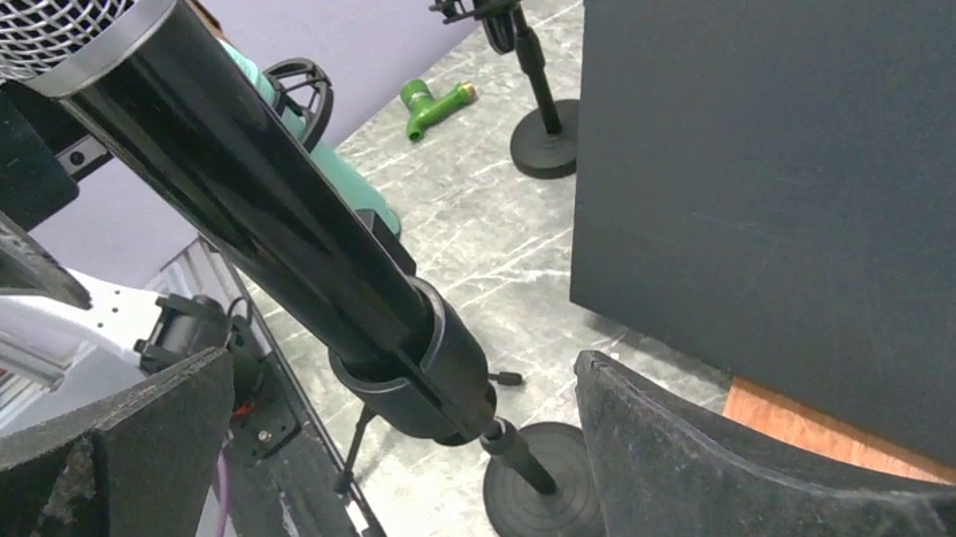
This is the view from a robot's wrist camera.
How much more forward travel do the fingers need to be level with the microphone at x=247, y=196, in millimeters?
25 mm

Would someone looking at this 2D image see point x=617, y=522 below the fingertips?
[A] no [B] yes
[B] yes

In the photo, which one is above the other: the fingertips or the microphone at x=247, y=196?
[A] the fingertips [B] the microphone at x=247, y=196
[B] the microphone at x=247, y=196

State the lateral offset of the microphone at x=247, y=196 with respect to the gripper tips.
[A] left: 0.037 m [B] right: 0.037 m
[A] left: 0.037 m

